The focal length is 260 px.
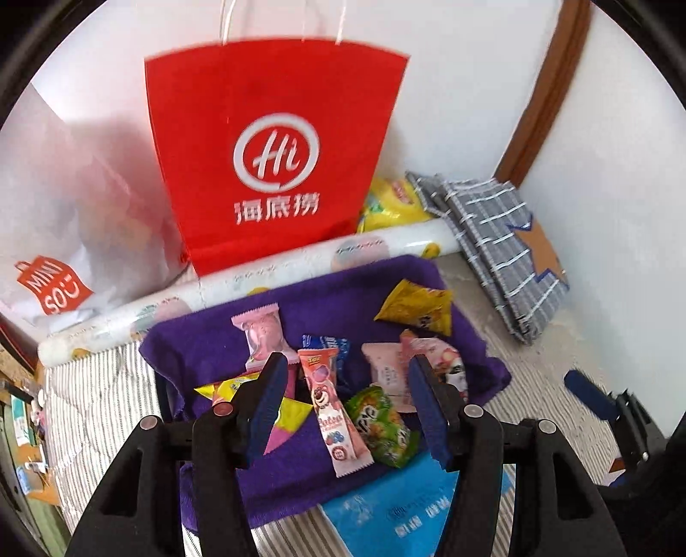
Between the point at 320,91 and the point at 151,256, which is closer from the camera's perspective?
the point at 320,91

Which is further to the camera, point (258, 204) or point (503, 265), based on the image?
point (503, 265)

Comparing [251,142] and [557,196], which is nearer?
[251,142]

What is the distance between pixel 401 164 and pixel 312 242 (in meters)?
0.246

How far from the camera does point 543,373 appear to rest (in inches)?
12.00

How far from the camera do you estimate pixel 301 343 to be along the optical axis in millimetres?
276

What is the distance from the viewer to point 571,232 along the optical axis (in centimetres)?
44.1

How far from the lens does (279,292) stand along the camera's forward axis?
11.01 inches

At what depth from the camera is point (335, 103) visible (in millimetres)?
197

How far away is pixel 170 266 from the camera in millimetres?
281

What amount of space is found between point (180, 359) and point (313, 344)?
147 millimetres

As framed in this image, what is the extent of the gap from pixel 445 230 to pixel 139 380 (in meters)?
0.463

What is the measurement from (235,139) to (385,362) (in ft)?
0.850

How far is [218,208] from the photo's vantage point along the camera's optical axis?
0.798 feet

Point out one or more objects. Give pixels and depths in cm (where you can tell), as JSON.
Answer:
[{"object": "rolled printed sheet", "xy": [257, 279], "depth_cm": 27.0}, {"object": "long pink Lotso bar", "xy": [332, 406], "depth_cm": 20.2}, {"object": "white Miniso bag", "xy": [56, 239]}, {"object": "green packet", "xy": [383, 421], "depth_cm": 19.8}, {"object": "yellow packet", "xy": [418, 306], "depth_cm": 28.0}, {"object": "red paper bag", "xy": [274, 150], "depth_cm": 21.8}]

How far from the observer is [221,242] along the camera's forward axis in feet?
0.918

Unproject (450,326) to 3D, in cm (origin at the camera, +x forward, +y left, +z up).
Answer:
(29.7, -12.3, -4.2)

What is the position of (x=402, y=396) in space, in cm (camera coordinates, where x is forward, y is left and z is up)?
(24.6, -5.5, -10.6)
